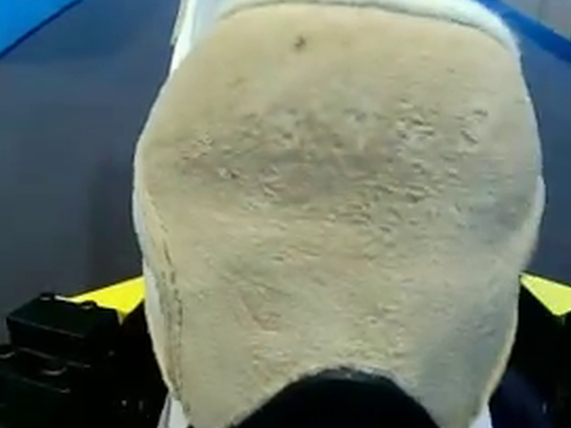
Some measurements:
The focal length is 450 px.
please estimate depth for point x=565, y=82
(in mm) ~325 millimeters
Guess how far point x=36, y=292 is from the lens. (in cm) ~16.0 centimeters
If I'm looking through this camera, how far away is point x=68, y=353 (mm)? ~71 millimeters
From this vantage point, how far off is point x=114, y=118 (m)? ~0.271 meters
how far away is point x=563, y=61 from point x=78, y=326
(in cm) ~46.5 centimeters
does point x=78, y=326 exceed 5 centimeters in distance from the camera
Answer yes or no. Yes
